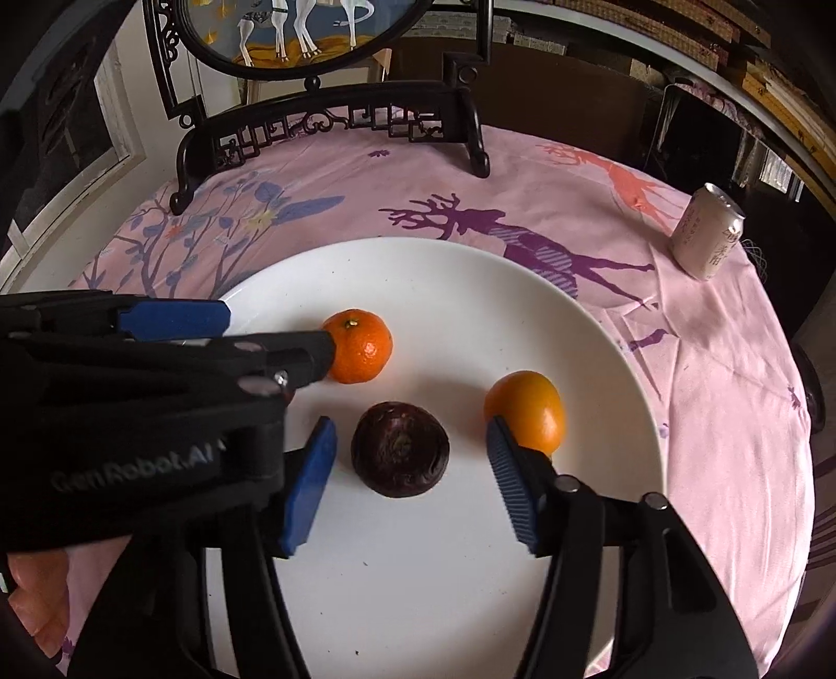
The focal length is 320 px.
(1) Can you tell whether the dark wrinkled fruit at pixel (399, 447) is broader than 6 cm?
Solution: no
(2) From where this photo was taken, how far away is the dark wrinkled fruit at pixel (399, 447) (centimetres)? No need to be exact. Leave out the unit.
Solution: 13
